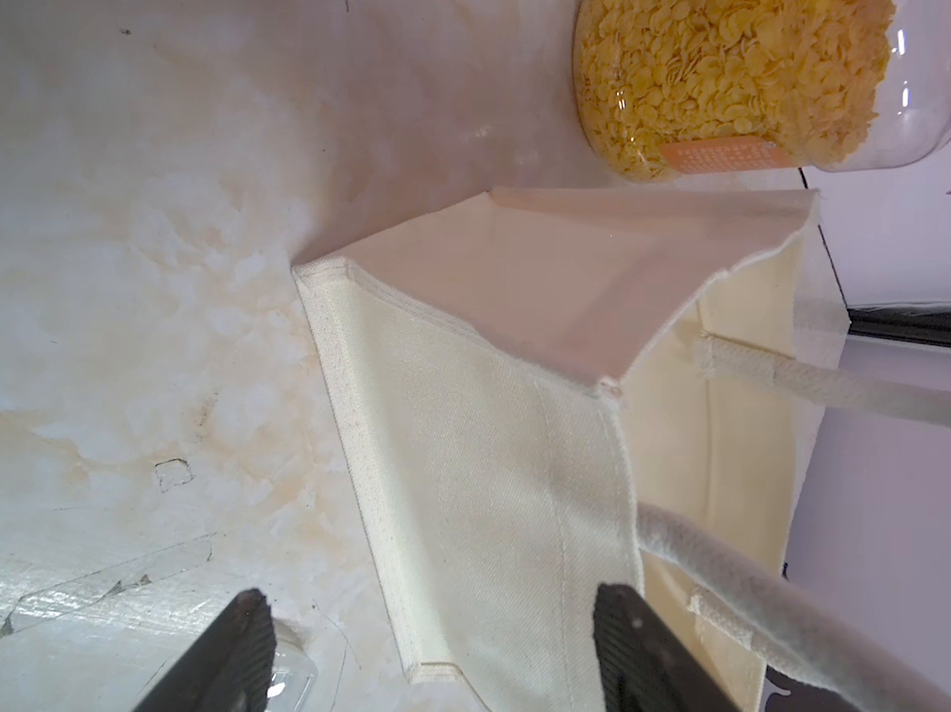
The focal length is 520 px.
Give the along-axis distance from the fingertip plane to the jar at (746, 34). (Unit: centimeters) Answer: Around 21.0 centimeters
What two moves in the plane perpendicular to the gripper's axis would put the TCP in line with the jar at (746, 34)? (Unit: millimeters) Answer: Right 149 millimeters and up 96 millimeters
